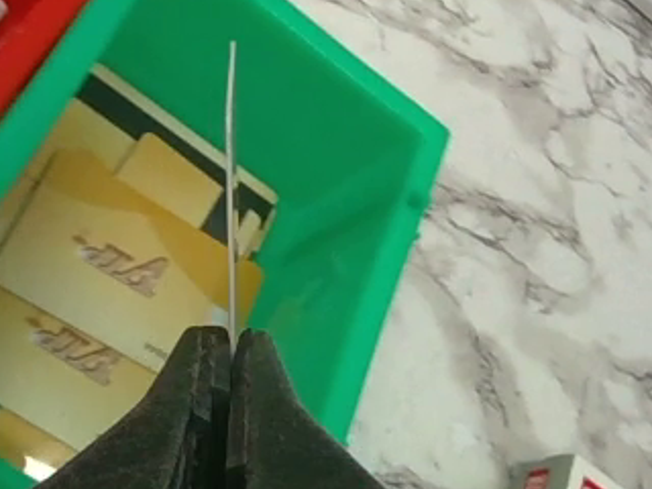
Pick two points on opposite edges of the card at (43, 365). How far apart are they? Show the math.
Physical size ~ 3.0 cm
Endpoints: (16, 413), (67, 327)
Size in the image = sqrt((67 - 16)**2 + (413 - 327)**2) = 100 px
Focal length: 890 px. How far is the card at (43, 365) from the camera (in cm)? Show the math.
Distance = focal length * physical size / size in the image = 890 * 3.0 / 100 = 26.7 cm
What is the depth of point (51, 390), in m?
0.27
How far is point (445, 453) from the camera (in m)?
0.35
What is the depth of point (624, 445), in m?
0.41
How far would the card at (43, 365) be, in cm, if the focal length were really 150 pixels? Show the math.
Distance = focal length * physical size / size in the image = 150 * 3.0 / 100 = 4.5 cm
